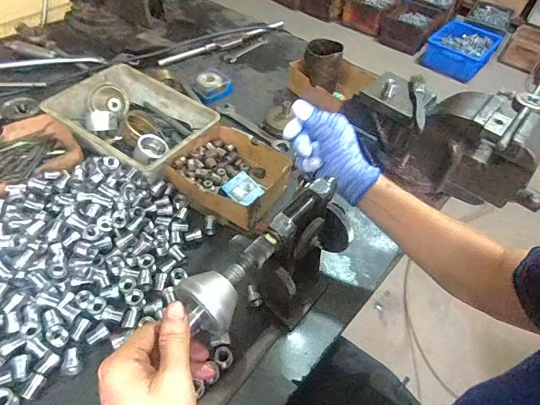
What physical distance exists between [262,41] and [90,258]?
0.706m

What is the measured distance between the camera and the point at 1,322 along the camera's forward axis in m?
0.421

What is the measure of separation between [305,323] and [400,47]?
239.0cm

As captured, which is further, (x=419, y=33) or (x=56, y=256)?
(x=419, y=33)

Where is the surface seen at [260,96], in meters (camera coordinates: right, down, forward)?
(-0.021, -0.228, 0.801)

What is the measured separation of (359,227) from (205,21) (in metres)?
0.763

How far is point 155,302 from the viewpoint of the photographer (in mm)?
455

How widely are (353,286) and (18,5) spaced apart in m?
2.089

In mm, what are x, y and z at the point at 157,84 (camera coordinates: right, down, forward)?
(-204, -215, 675)

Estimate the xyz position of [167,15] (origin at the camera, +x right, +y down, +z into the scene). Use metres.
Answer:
(-0.274, -0.497, 0.990)

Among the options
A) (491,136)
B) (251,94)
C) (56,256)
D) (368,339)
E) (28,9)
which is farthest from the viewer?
(28,9)

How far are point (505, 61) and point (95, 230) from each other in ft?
8.527

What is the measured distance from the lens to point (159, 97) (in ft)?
2.226

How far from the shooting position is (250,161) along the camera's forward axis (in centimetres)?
63.8

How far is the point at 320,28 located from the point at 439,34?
0.747 m

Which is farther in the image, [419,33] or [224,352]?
[419,33]

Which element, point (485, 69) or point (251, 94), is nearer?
point (251, 94)

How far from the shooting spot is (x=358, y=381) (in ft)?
1.765

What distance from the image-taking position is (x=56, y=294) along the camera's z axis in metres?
0.449

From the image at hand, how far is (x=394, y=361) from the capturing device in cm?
105.1

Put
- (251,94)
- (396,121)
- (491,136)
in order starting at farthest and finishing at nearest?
(251,94), (396,121), (491,136)

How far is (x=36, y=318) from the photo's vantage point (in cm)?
42.9

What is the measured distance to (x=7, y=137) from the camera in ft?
1.952
